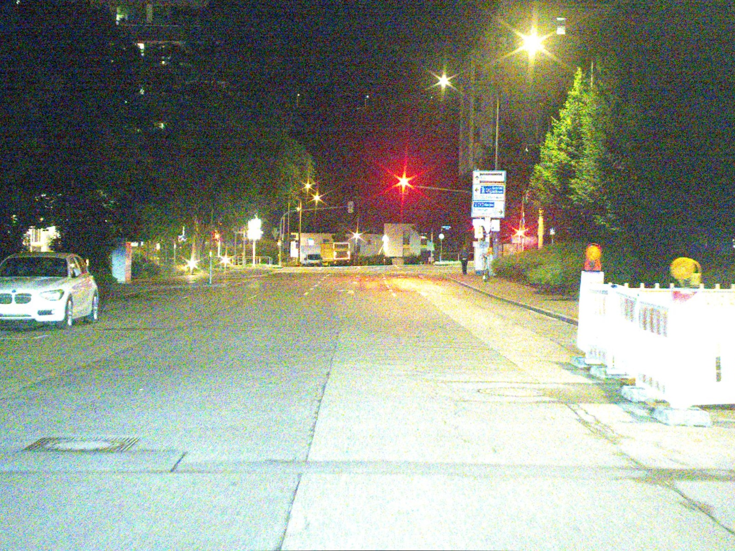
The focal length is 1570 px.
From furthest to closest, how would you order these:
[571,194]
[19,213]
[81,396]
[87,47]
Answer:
[571,194], [87,47], [19,213], [81,396]

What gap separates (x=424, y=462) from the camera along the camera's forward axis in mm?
11537

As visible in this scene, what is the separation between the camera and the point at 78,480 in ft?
34.5

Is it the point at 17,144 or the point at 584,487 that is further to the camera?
the point at 17,144

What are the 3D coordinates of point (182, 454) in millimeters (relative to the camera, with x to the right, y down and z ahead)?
(-1367, 1315, 11641)

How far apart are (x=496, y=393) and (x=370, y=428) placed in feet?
12.4

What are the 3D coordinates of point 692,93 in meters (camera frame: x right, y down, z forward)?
(7.42, -4.11, 35.84)

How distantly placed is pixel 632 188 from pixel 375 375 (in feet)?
74.0

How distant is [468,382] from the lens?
60.8 feet

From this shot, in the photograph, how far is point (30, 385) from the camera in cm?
1722

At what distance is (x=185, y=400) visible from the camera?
618 inches

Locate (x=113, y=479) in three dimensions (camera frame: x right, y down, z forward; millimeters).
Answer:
(-1689, 1346, 10471)

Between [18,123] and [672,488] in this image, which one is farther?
[18,123]

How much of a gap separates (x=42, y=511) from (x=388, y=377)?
32.2 feet

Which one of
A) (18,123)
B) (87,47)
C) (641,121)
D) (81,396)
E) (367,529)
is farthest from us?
(87,47)

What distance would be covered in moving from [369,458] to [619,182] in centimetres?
3004

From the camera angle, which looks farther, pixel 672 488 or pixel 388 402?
pixel 388 402

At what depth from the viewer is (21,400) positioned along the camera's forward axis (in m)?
15.5

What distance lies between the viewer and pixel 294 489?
33.5 ft

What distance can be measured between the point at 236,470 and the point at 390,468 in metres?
1.10

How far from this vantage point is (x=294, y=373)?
19.3 meters

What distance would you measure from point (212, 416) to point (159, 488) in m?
4.12

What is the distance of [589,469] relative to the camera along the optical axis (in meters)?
11.4
